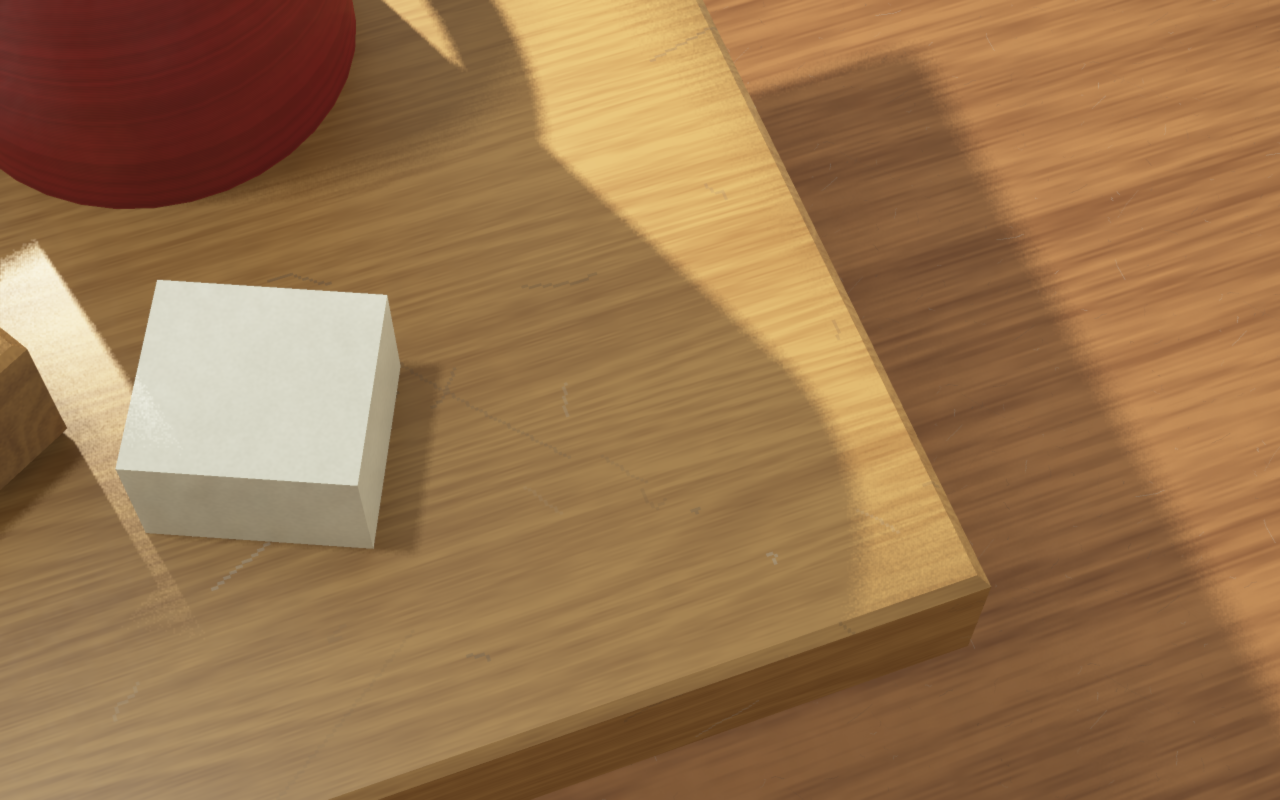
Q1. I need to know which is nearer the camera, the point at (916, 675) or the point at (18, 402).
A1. point at (18, 402)

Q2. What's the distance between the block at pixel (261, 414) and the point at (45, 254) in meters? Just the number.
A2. 0.069

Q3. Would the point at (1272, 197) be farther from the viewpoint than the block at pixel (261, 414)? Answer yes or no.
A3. yes

